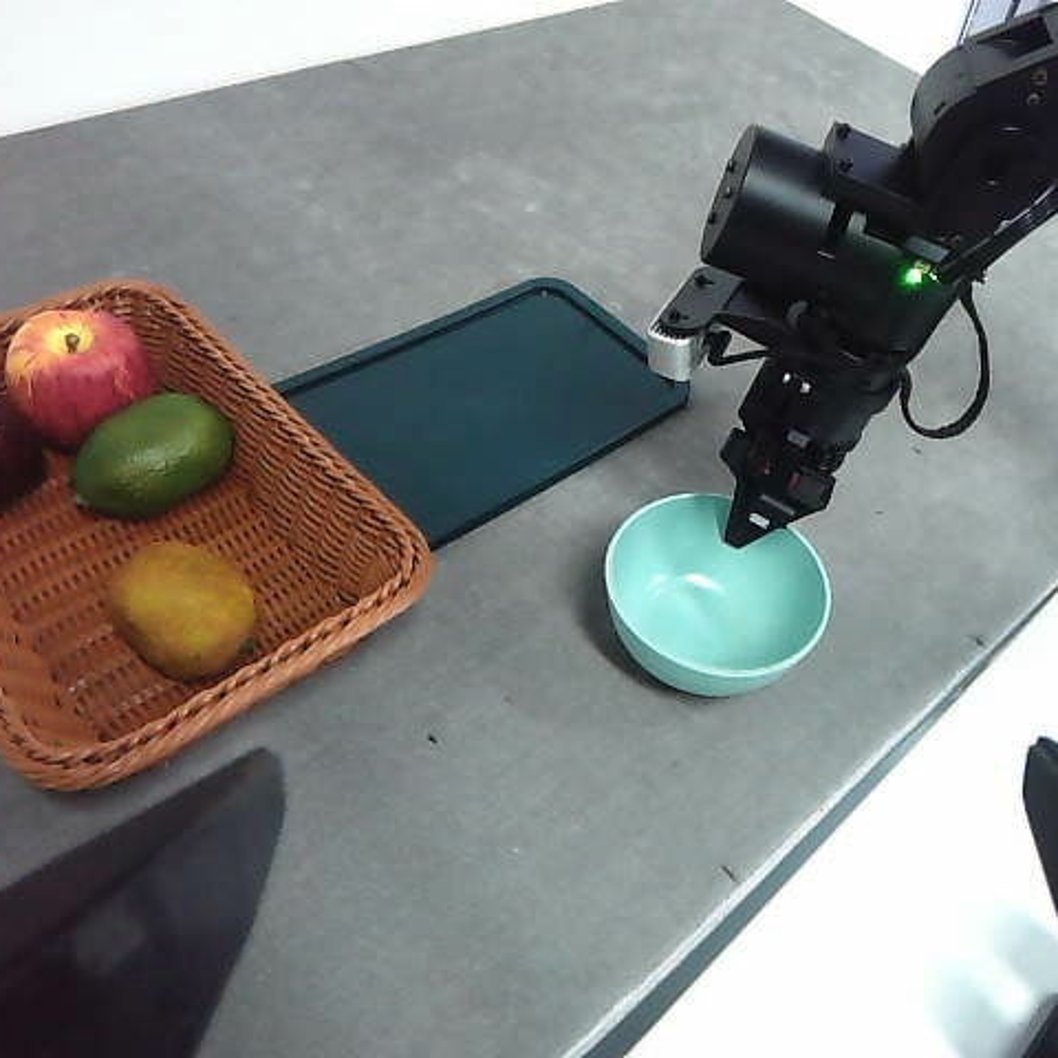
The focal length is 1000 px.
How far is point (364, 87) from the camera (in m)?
0.916
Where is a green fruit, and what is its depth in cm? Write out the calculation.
Pixel: (153, 452)
Opposite edges: (123, 408), (179, 503)
Size in the image = √((179 − 123)² + (503 − 408)²) = 110 px
Actual size ≈ 5.6 cm
Depth = focal length × actual size ÷ size in the image = 1000 × 5.6 ÷ 110 = 50.9 cm
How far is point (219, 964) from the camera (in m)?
0.108
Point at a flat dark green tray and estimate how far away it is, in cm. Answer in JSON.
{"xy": [490, 397], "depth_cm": 66.5}
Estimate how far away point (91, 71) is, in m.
0.795
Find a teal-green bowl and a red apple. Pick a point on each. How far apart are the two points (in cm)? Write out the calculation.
Teal-green bowl: pixel (719, 609), depth ≈ 57.1 cm
Red apple: pixel (76, 364), depth ≈ 52.1 cm
Difference across the image ≈ 36.1 cm
Depth difference = 57.1 − 52.1 = 5.0 cm
Straight-line distance = √(difference across the image² + depth difference²) = √(36.1² + 5.0²) = 36.4 cm
